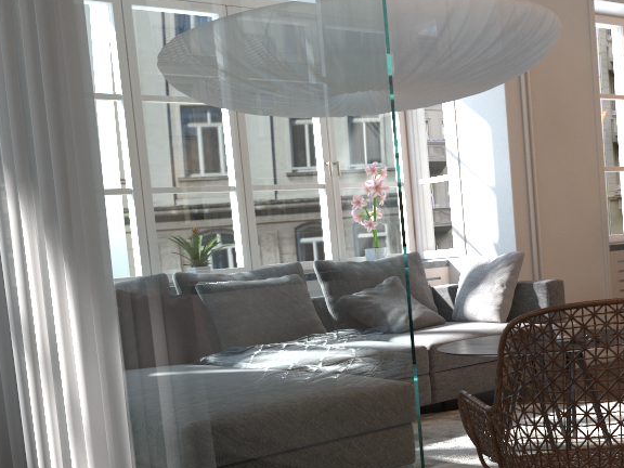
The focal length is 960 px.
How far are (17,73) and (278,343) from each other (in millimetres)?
1360

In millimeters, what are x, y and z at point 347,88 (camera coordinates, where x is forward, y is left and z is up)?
(1858, -68, 272)

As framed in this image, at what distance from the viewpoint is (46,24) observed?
8.94 ft

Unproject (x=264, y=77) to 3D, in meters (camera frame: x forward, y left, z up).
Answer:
(2.08, 0.10, 0.32)

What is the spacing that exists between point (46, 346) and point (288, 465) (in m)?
1.12

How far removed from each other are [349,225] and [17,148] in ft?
4.73

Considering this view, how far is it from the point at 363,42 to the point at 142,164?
940 millimetres

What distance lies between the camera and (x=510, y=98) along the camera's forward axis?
20.2ft

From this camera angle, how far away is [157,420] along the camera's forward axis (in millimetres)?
2606

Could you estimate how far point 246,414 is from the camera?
2228mm

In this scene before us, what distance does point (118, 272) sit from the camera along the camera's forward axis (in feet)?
8.97

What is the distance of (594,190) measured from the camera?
6.60 m

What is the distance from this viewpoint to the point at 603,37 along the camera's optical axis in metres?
51.7

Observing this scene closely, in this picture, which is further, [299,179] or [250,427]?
[250,427]

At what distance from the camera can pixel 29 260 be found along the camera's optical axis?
9.62 feet

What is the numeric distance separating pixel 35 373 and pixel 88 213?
715 millimetres

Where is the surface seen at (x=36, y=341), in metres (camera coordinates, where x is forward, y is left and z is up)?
(3.02, 0.86, -0.34)

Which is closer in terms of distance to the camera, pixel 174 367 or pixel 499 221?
pixel 174 367

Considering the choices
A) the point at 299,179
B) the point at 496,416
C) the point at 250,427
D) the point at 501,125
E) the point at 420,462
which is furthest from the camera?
the point at 501,125

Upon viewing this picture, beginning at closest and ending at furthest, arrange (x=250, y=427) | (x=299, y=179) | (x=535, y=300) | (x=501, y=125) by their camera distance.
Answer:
(x=299, y=179)
(x=250, y=427)
(x=535, y=300)
(x=501, y=125)

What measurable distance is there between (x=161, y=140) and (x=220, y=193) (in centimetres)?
30

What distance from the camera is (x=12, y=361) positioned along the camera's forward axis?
3.21 m

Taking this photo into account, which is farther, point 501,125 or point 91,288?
point 501,125
